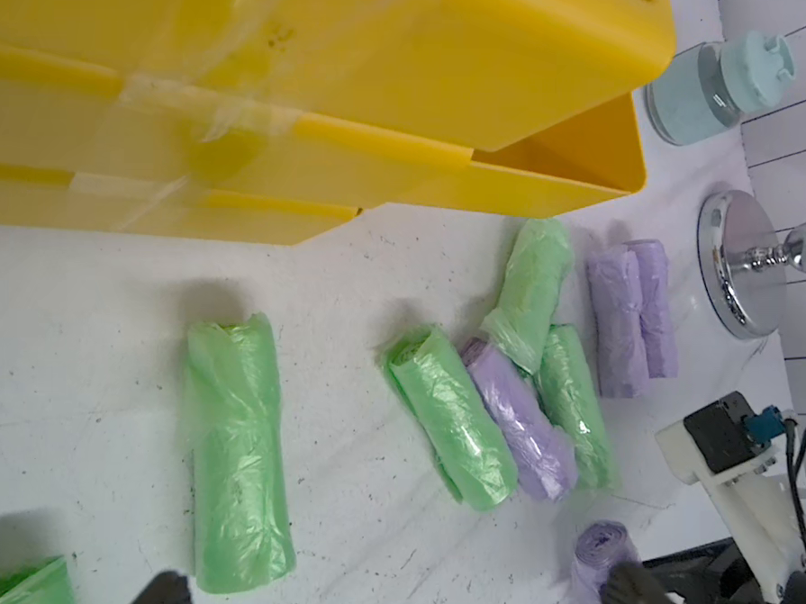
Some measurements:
Could a parallel gripper set to 1.1 inches close around the pale mint lid? Answer yes or no.

No.

What distance separates the green roll at (x=243, y=542) from the purple roll at (x=538, y=444)? Spell it out.

Eight inches.

I'm wondering whether the green roll at (x=243, y=542) is less wide than 0.8 inches. Answer yes or no.

No.

Say which is nearer to the lens: the pale mint lid or the green roll at (x=243, y=542).

The green roll.

What depth would a depth sensor at the camera report for the purple roll at (x=538, y=444)? Spell it out.

Fifteen inches.

